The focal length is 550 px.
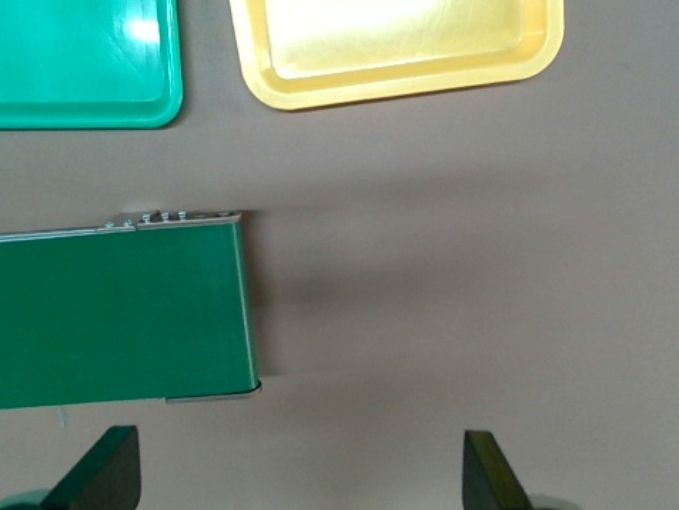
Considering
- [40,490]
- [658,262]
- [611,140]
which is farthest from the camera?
[40,490]

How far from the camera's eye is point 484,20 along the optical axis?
46.4cm

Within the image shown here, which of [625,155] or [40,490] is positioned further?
[40,490]

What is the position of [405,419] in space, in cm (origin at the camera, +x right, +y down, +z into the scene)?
(6.8, 16.9, 57.2)

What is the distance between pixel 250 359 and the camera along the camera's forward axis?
18.83 inches

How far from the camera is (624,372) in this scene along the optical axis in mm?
562

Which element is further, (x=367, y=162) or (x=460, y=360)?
(x=460, y=360)

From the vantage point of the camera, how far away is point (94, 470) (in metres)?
0.126

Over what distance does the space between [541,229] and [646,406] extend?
23.2 centimetres

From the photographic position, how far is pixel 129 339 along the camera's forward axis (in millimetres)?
465

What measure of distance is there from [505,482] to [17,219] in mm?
514

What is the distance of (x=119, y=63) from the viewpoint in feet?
1.534

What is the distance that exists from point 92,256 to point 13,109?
152mm

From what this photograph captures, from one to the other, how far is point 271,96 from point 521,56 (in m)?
0.213

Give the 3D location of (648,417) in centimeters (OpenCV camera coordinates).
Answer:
(32.5, 17.1, 57.8)

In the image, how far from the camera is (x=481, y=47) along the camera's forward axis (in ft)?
1.543

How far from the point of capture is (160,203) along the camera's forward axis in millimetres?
504

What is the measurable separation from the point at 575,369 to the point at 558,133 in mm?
239

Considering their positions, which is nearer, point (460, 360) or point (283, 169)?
point (283, 169)

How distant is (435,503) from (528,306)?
0.796ft

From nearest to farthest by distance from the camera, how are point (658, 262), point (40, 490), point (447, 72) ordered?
1. point (447, 72)
2. point (658, 262)
3. point (40, 490)

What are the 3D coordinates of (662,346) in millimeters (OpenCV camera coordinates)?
(327, 92, 555)

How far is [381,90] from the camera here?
461 millimetres
